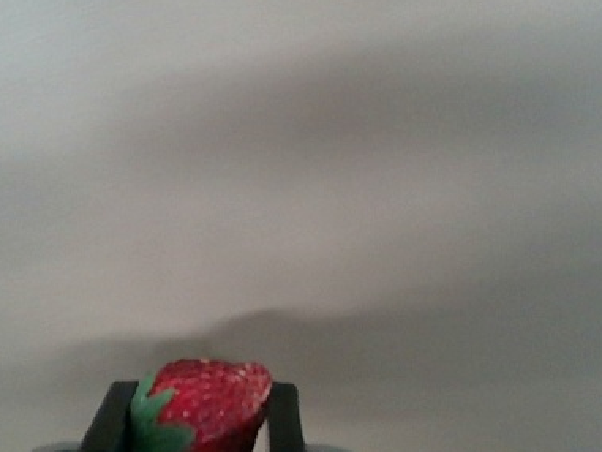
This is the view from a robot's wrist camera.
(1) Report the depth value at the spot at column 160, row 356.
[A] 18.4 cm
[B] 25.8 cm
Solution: [A]
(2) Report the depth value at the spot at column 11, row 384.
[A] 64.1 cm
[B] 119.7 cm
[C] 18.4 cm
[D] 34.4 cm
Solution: [C]
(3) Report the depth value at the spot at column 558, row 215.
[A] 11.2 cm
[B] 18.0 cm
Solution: [B]
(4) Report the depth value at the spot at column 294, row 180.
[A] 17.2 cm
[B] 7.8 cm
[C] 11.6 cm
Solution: [A]
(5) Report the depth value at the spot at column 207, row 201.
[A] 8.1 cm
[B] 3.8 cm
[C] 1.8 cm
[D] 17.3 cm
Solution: [D]
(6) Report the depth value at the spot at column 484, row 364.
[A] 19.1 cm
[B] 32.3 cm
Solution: [A]
